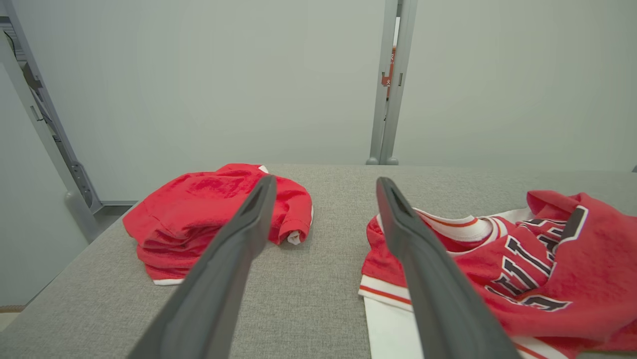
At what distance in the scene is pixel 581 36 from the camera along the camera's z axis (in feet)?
2.02

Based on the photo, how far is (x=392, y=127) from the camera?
29.14 inches

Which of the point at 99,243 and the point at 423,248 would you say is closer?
the point at 423,248

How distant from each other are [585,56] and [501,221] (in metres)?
0.80

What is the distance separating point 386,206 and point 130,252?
31.7cm

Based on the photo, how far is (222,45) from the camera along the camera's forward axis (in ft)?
2.07

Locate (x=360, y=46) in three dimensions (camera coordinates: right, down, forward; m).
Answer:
(0.110, -0.331, 0.637)

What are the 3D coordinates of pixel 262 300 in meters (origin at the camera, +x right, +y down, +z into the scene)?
(-0.051, 0.116, 0.219)

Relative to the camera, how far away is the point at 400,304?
210 mm

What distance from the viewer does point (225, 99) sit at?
2.283 ft

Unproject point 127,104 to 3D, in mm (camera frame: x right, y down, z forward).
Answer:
(-560, -198, 696)

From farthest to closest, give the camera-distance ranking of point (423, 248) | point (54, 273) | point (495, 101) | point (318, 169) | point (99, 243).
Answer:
point (495, 101), point (54, 273), point (318, 169), point (99, 243), point (423, 248)

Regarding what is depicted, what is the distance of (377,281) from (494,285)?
9.5 cm

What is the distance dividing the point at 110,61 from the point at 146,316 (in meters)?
0.74

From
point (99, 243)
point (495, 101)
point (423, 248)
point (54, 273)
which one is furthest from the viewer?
point (495, 101)

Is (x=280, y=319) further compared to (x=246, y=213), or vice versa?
(x=280, y=319)

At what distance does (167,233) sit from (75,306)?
11.5 centimetres

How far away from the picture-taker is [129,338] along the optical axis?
192 millimetres

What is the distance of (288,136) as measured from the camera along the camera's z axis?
74.9 centimetres

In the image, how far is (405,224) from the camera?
8.1 cm

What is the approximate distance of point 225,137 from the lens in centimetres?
74.8

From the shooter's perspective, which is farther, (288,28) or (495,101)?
(495,101)

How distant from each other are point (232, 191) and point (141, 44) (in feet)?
1.95
